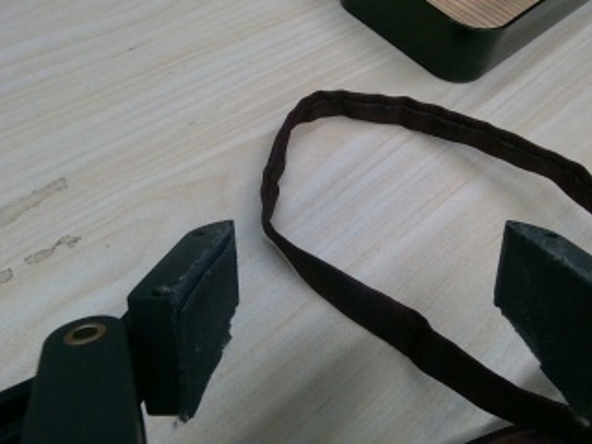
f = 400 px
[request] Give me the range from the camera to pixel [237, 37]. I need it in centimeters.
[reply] 20.7 cm
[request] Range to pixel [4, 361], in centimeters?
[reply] 13.3 cm
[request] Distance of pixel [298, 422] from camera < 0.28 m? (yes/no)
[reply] yes
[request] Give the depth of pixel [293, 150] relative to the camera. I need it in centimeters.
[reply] 17.2 cm
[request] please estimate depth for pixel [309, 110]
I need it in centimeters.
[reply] 17.8 cm
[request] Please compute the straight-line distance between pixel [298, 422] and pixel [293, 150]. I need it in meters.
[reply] 0.104 m
